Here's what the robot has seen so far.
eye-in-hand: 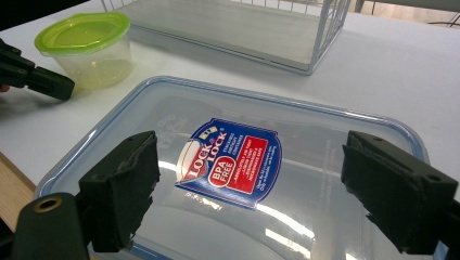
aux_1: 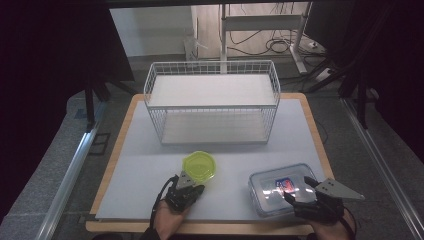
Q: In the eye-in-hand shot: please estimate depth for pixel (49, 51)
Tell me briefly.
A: About 252 mm.
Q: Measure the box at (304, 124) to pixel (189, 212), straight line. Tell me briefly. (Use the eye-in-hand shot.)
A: I'd say 141 mm.
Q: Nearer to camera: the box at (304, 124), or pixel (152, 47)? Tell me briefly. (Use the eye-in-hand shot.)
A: The box at (304, 124).
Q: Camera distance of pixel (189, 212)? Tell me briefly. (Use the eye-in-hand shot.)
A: 186 mm.
